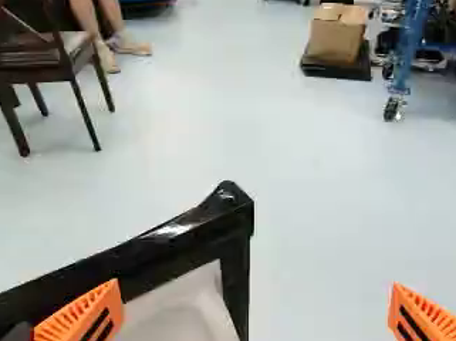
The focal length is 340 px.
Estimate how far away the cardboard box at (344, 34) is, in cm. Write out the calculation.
Real size ≈ 36.0 cm
Edges: (312, 28), (362, 38)
Size in the image = sqrt((362 - 312)^2 + (38 - 28)^2) = 51 px
Depth = focal length * real size / size in the image = 340 * 36.0 / 51 = 240.0 cm
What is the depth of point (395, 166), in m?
1.635
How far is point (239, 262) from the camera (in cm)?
25.1
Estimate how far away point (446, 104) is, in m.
2.148
